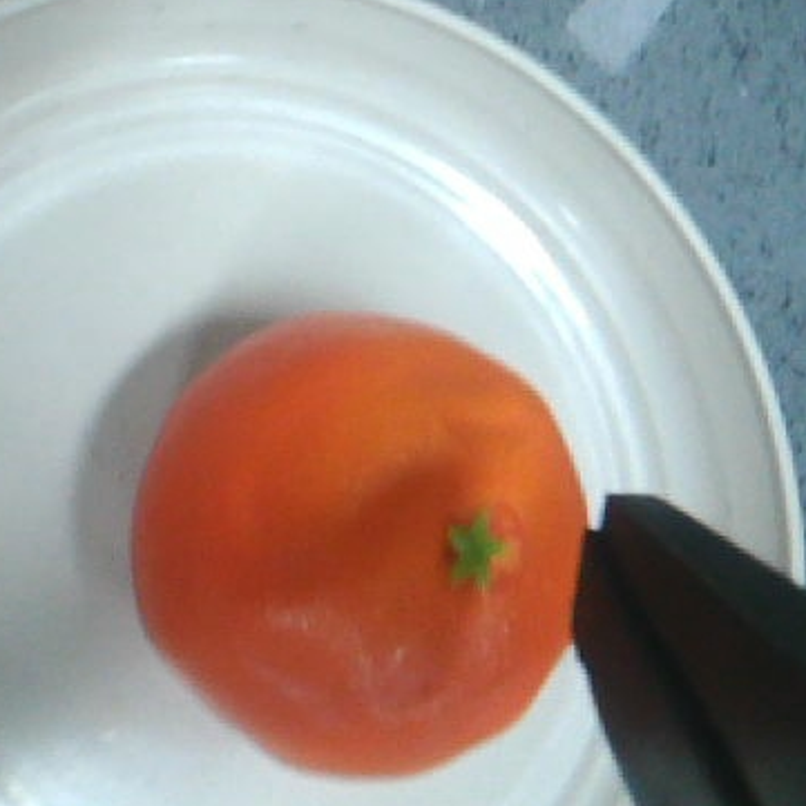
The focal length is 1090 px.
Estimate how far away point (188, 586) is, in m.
0.156
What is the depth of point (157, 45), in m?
0.198
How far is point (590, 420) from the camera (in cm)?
23.0
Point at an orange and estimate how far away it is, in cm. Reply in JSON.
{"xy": [360, 507], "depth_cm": 15.0}
